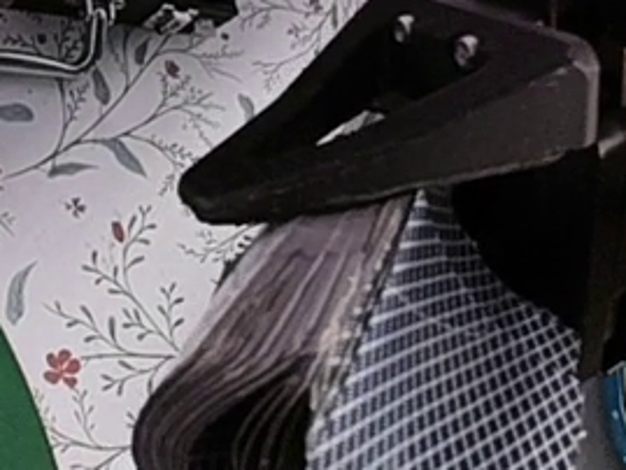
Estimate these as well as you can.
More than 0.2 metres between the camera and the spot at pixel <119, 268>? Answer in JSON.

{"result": true}

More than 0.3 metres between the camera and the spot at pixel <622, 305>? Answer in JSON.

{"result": false}

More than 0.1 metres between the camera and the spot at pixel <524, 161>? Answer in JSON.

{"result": true}

